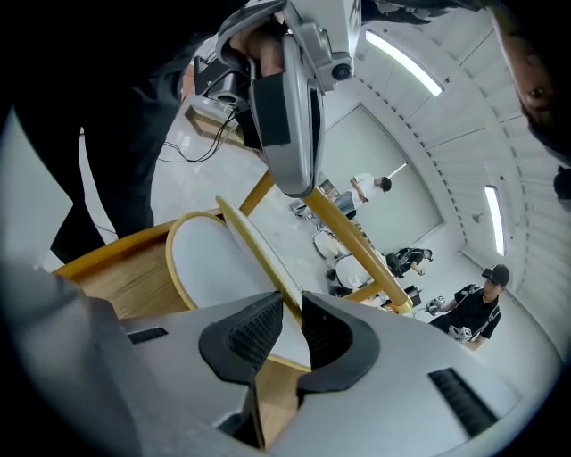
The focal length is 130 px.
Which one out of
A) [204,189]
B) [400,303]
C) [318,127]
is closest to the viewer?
[318,127]

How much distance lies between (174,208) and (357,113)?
390.5 centimetres

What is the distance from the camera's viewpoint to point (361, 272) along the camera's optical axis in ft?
4.709

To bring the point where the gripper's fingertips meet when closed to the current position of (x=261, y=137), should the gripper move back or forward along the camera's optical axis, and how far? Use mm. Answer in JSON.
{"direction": "back", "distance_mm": 23}

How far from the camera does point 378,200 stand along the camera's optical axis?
2845 millimetres

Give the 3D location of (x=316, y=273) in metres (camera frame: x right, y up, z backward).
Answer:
(0.306, -0.568, -1.645)

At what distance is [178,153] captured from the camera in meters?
1.079

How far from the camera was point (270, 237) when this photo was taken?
4.760 feet

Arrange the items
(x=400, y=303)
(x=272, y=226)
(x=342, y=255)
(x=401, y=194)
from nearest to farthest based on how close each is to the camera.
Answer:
1. (x=400, y=303)
2. (x=272, y=226)
3. (x=342, y=255)
4. (x=401, y=194)

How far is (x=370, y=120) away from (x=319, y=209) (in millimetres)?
3805

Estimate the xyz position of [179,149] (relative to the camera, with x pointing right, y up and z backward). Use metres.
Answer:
(-1.232, 0.868, -1.107)

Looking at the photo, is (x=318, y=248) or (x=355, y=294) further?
(x=318, y=248)

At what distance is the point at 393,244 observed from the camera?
2.936m

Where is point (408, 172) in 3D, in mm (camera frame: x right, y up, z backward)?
(2664, 1282, -2409)

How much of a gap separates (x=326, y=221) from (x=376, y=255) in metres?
0.092

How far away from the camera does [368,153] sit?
2.644 metres

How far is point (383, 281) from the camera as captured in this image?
0.178 m

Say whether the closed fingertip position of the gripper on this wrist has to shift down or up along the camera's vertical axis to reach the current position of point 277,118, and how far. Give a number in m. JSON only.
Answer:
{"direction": "up", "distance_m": 0.125}

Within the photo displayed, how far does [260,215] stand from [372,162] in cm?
282.6

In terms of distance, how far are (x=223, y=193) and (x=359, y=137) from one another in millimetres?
3177

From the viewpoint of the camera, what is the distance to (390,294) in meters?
0.180

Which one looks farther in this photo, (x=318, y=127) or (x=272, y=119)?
(x=318, y=127)

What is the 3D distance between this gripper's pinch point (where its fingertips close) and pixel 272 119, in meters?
0.129

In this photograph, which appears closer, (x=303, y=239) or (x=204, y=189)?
(x=204, y=189)

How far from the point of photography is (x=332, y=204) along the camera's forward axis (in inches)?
6.86

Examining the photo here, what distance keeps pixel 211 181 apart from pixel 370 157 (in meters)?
3.216

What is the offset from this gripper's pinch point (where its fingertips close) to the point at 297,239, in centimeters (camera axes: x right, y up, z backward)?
(8.2, -9.9, -172.0)
